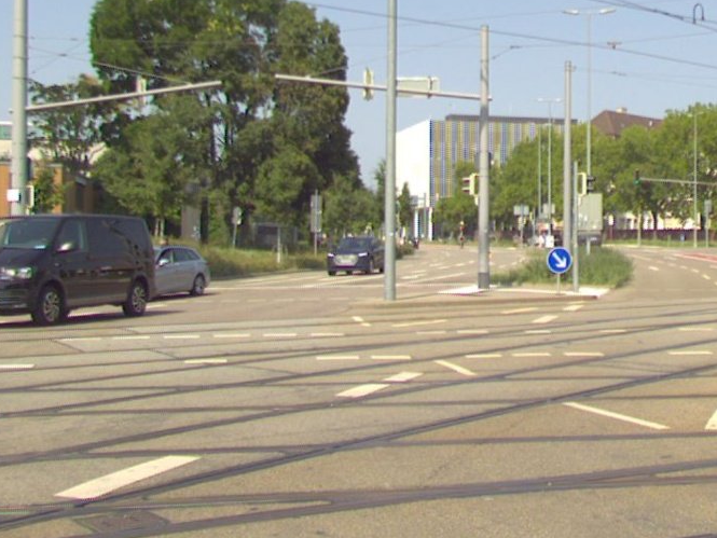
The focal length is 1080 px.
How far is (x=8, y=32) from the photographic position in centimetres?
3269

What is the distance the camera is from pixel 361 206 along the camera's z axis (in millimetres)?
63073

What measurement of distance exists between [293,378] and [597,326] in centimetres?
745

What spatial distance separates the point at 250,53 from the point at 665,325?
62261 millimetres

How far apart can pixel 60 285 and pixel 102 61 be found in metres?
57.5

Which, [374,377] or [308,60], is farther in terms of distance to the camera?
[308,60]

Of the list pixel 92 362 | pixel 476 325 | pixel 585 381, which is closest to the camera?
pixel 585 381

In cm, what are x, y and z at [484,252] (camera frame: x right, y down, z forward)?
(358, -44, 2994)

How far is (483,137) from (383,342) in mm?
15989

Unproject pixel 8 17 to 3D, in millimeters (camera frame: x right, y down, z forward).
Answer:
(-10137, -7174, 32510)

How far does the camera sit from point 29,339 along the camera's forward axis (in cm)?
1626

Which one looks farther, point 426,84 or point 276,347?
point 426,84

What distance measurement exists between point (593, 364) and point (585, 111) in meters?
40.8

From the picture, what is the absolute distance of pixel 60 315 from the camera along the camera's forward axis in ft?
63.1

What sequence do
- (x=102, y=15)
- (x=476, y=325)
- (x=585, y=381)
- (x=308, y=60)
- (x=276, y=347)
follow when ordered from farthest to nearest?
(x=102, y=15) → (x=308, y=60) → (x=476, y=325) → (x=276, y=347) → (x=585, y=381)

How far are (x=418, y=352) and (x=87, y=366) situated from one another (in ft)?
12.8

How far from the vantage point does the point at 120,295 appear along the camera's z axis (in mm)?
21128

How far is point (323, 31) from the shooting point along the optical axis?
236ft

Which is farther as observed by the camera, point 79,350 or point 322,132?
point 322,132

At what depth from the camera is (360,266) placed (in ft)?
148

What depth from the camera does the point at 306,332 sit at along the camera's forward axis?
54.5 ft

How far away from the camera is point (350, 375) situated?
37.1 feet

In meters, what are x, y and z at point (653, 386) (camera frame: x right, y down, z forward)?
(2.84, 1.10, 10.10)
